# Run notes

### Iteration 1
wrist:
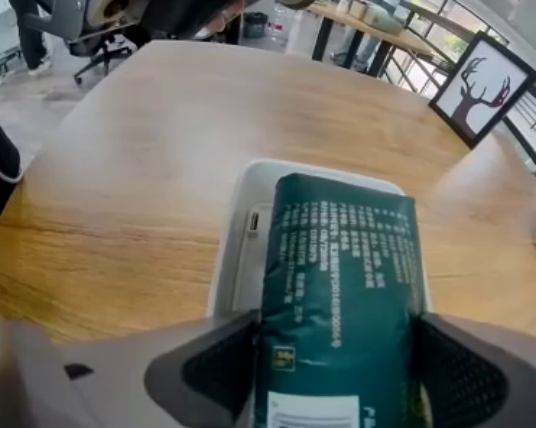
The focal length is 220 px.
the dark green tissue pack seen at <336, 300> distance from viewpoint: 7.2 cm
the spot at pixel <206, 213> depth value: 20.2 cm
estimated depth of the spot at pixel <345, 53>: 177.1 cm
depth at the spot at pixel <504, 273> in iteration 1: 17.2 cm

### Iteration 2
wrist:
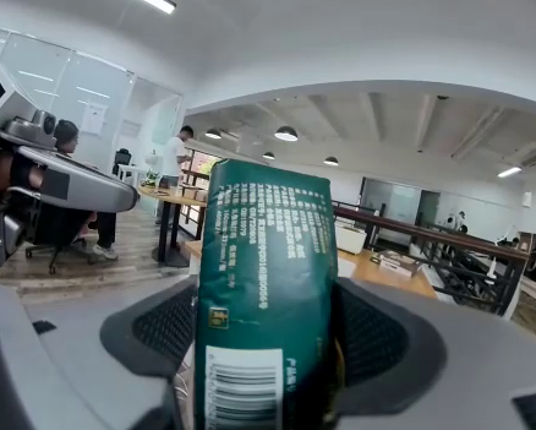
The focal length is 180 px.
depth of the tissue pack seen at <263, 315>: 7.4 cm
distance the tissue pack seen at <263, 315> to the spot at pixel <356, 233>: 112.5 cm
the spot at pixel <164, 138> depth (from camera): 304.5 cm
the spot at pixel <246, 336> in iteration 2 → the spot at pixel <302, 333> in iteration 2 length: 2.3 cm
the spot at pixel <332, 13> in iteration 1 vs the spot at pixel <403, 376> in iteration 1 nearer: The spot at pixel <403, 376> in iteration 1
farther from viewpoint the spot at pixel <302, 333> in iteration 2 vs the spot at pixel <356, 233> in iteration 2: The spot at pixel <356, 233> in iteration 2
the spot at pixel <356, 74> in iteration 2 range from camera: 130.0 cm
